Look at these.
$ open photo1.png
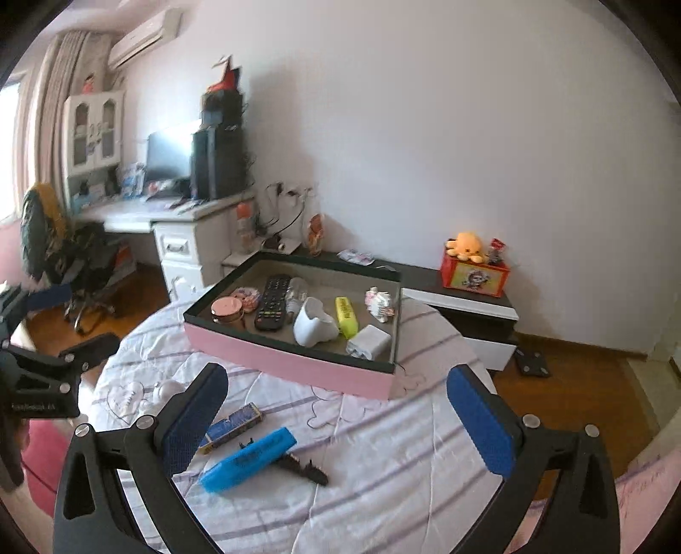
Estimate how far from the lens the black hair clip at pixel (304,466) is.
approximately 0.208 meters
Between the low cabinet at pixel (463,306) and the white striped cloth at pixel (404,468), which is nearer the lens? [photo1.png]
the white striped cloth
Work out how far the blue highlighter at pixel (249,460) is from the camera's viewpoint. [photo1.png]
approximately 0.190 meters
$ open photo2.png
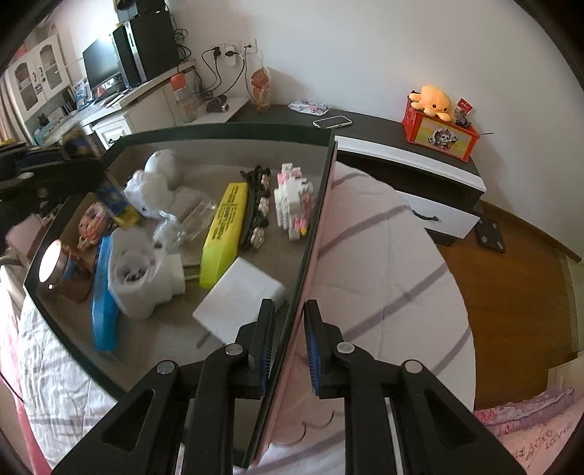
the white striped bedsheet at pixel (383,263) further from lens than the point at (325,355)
yes
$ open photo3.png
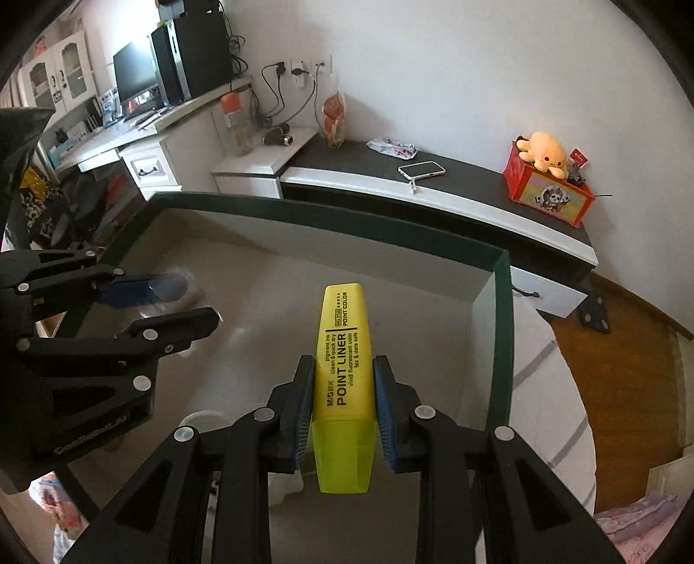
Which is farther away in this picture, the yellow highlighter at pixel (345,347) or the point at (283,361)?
the point at (283,361)
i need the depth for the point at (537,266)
approximately 0.745 meters
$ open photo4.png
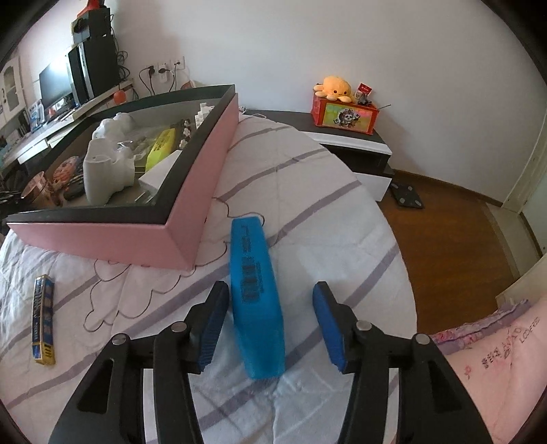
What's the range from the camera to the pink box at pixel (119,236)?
approximately 0.102 meters
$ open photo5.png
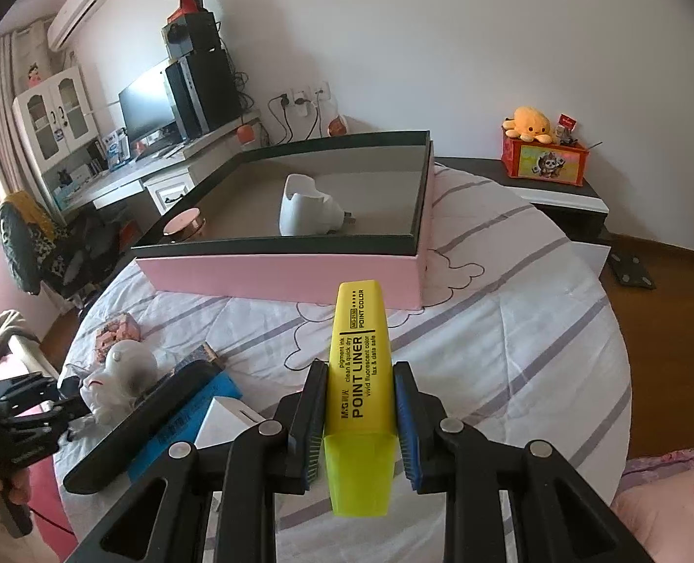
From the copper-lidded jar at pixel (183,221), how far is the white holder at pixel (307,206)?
approximately 0.129 meters
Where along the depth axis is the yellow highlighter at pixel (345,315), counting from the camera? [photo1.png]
approximately 0.399 meters
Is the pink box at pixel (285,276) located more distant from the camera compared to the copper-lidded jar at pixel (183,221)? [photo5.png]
no
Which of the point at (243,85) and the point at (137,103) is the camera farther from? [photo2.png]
the point at (243,85)
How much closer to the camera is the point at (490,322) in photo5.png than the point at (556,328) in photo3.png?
0.721 meters
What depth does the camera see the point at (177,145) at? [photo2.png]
approximately 0.213 meters
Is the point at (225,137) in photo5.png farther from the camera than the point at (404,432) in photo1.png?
yes
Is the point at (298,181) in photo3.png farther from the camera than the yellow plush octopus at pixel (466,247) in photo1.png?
no
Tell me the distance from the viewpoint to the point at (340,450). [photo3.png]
approximately 0.088 meters
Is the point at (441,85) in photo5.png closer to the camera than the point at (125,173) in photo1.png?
yes
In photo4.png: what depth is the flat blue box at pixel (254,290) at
approximately 0.105 meters
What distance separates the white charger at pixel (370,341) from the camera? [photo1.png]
approximately 0.342 meters
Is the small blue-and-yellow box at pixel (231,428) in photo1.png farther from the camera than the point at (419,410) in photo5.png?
yes
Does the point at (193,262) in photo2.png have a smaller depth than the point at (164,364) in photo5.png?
yes
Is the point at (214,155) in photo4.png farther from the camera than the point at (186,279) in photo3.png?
yes
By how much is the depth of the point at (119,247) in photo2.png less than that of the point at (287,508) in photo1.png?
0.048 meters
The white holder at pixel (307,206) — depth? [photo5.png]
approximately 0.240 meters
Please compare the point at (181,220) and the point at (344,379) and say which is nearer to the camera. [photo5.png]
the point at (344,379)
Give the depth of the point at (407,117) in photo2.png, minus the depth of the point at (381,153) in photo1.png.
-0.391 meters
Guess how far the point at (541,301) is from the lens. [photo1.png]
approximately 1.285 meters
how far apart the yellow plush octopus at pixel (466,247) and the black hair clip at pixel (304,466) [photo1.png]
approximately 1.157 meters
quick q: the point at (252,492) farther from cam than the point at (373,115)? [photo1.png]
no
